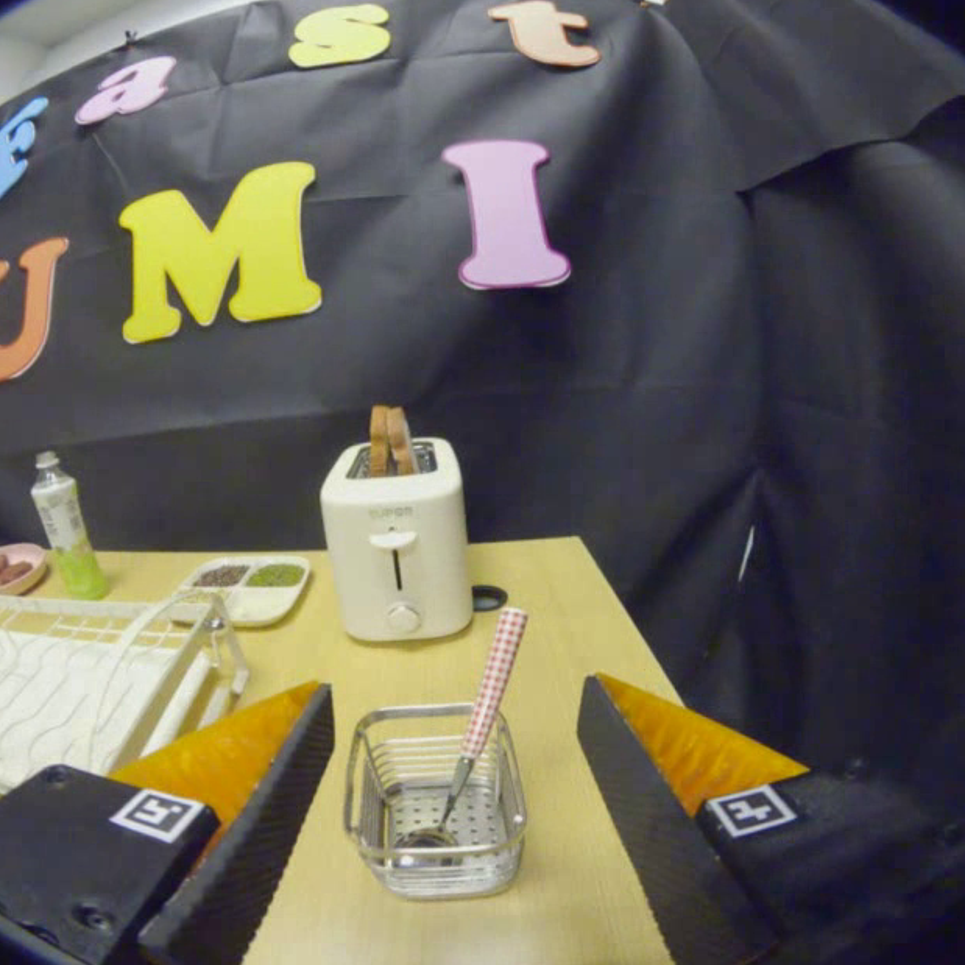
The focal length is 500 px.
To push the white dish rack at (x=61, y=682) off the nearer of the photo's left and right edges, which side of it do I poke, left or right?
right
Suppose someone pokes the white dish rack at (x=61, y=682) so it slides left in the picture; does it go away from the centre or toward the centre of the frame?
away from the centre
